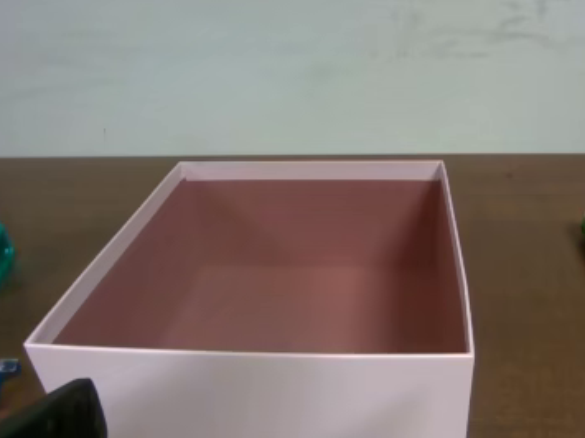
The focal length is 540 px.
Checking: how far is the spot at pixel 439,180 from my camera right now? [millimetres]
It's 364 millimetres away.

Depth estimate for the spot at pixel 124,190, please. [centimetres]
About 59.9 centimetres.

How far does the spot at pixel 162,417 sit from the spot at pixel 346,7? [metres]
Estimated: 0.452 metres.

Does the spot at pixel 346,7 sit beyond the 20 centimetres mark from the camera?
yes

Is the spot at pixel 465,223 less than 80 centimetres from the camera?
yes

